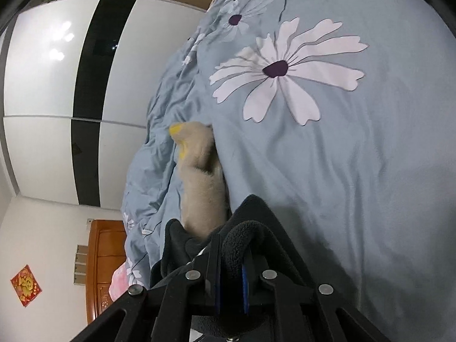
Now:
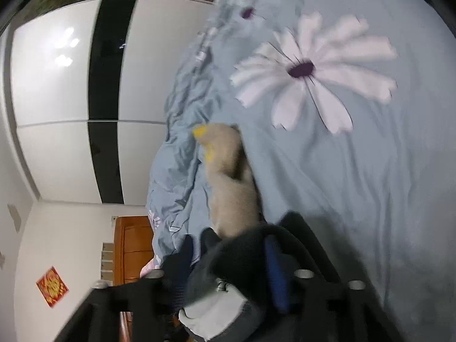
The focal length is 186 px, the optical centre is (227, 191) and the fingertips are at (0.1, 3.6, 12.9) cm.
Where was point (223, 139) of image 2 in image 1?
[197, 136]
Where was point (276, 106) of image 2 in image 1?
[248, 101]
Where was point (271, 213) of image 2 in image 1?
[236, 203]
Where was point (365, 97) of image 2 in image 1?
[333, 88]
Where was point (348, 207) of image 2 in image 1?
[316, 193]
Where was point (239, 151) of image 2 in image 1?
[211, 147]
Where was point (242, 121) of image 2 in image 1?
[215, 117]
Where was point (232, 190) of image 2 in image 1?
[201, 181]
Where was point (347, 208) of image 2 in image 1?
[315, 195]
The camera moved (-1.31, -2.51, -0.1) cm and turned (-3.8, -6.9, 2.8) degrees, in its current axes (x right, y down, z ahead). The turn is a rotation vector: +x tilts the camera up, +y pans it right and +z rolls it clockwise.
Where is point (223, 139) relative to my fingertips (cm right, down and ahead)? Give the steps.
Same point in image 1: (197, 136)
Lens distortion: small
Corrected for the turn = (197, 136) rotated by (3.8, 6.9, -2.8) degrees = (216, 124)
Parallax in y = 124 - 139 = -15 px
Pixels from centre = 124 - 191 = -67 px
Depth = (focal length · move down - pixels from centre · move ahead) / parallax = (186 · (-2.51) - (-67) · (-0.1)) / (-15) = (-466.86 - 6.7) / (-15) = -473.56 / (-15) = 31.6 cm
Right of the camera ≈ -0.6 cm
Down from the camera ≈ -9.1 cm
Offset = (right, down, depth) - fingertips = (-0.6, -9.1, 31.6) - (0.1, 3.6, 12.9) = (-0.7, -12.7, 18.7) cm
Between the fingers? no
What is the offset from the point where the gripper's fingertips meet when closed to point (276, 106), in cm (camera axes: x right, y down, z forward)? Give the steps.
Same point in image 1: (248, 101)
Lens distortion: large, but it mostly cancels out here
Corrected for the turn = (248, 101) rotated by (3.8, 6.9, -2.8) degrees = (267, 82)
Parallax in y = 82 - 106 = -24 px
Pixels from centre = 82 - 191 = -109 px
Depth = (focal length · move down - pixels from centre · move ahead) / parallax = (186 · (-2.51) - (-109) · (-0.1)) / (-24) = (-466.86 - 10.9) / (-24) = -477.76 / (-24) = 19.9 cm
Right of the camera ≈ 5.9 cm
Down from the camera ≈ -10.2 cm
Offset = (right, down, depth) - fingertips = (5.9, -10.2, 19.9) - (0.1, 3.6, 12.9) = (5.8, -13.8, 7.0) cm
Between the fingers? no
